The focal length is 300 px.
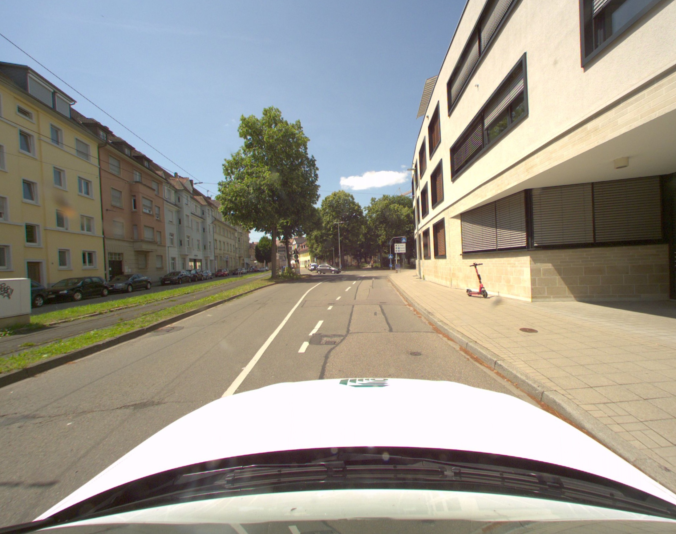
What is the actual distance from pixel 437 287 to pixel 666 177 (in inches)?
359

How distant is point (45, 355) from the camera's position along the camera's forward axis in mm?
5843

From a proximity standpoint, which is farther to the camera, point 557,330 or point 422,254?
point 422,254

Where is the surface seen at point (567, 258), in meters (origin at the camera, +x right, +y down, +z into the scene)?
(6.65, -0.25, 8.16)

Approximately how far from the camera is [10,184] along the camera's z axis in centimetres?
2031

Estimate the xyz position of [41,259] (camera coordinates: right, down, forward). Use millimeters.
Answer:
(-20537, -510, 22473)

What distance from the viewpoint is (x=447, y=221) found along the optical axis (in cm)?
1447

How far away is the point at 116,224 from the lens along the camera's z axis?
3163 centimetres

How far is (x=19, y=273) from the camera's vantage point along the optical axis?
20627 mm

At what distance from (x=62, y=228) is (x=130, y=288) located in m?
6.89

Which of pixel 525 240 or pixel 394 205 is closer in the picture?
pixel 525 240

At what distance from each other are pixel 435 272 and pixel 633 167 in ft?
37.8

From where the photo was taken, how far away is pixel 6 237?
19824 millimetres

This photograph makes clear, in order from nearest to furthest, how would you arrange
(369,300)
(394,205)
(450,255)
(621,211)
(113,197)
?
(621,211)
(369,300)
(450,255)
(113,197)
(394,205)

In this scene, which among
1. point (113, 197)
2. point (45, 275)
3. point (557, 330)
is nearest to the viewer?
point (557, 330)

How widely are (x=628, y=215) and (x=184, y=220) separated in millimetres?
50227

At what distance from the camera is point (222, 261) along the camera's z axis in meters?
72.1

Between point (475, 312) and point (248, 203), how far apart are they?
23.3 meters

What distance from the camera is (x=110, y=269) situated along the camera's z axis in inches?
1197

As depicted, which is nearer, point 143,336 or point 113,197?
point 143,336

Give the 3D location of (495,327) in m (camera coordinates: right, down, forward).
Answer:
(3.20, 1.21, 5.81)

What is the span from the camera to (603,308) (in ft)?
21.6

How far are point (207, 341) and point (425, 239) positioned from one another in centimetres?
1862
